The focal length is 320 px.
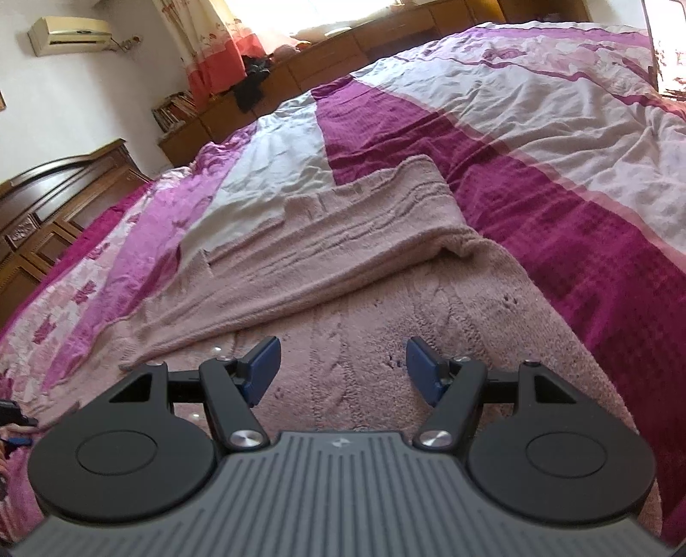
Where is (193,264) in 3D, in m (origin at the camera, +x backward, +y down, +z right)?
(-0.431, -0.007, -0.215)

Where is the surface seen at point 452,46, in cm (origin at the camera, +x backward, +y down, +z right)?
(-86.2, -76.6, 38.3)

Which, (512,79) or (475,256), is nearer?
(475,256)

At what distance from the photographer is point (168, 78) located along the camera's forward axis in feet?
6.948

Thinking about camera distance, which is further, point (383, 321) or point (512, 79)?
point (512, 79)

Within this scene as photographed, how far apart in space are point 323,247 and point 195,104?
2.527 m

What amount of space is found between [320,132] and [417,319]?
1.922 ft

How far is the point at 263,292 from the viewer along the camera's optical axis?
0.287m

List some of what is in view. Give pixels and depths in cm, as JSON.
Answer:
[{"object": "fuzzy pink knit sweater", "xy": [386, 307], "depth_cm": 20.2}]

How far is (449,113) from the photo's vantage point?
0.402m

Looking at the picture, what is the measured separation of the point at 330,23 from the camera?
1.924 metres

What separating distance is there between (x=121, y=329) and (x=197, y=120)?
7.332 ft

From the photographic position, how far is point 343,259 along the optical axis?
0.879 feet

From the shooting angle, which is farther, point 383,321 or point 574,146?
point 574,146

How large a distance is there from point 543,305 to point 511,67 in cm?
53.4

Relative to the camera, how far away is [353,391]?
0.164m

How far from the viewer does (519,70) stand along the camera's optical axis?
15.96 inches

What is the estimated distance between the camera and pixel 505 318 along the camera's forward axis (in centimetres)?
14.5
